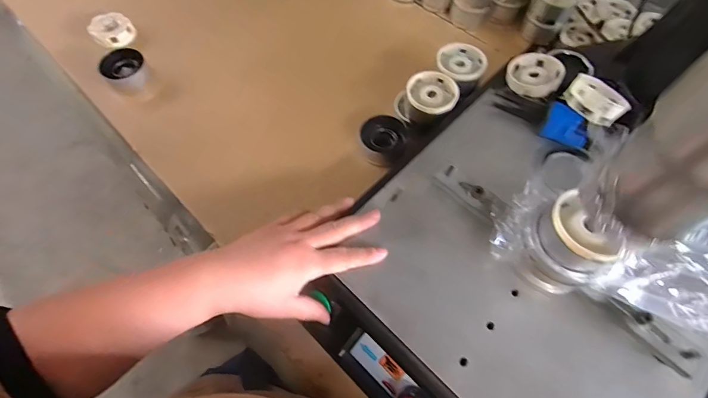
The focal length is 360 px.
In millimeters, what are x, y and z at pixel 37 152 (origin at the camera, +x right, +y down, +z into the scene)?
(-1149, -170, 1303)

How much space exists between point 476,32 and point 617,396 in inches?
23.07

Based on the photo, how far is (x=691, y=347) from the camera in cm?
32.0

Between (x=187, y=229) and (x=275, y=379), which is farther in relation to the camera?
(x=187, y=229)

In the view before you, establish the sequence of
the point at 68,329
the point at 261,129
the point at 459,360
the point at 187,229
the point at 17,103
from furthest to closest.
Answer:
the point at 17,103 → the point at 261,129 → the point at 187,229 → the point at 459,360 → the point at 68,329

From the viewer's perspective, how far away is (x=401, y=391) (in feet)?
1.197

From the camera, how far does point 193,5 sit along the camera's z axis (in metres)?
0.702

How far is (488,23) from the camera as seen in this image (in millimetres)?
668

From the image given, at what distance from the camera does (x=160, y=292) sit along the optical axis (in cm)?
30.3

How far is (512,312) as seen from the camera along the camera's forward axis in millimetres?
366

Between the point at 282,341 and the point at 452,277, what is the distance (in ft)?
0.657

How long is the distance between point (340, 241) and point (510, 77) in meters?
0.339

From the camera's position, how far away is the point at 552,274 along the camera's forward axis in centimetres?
32.9

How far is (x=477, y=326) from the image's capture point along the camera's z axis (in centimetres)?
35.8

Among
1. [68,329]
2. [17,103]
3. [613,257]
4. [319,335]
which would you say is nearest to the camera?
[68,329]

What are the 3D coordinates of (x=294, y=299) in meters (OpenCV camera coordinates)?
(-0.058, 0.099, 0.353)

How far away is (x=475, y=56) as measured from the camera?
20.66 inches

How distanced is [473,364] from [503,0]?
0.615 m

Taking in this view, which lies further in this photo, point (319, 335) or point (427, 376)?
point (319, 335)

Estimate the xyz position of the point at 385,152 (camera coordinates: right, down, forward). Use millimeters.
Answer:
(45, -67, 518)

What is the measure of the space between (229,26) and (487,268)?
66.7cm

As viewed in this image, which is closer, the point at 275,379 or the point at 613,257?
the point at 613,257

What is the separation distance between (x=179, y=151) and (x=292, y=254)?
32.7cm
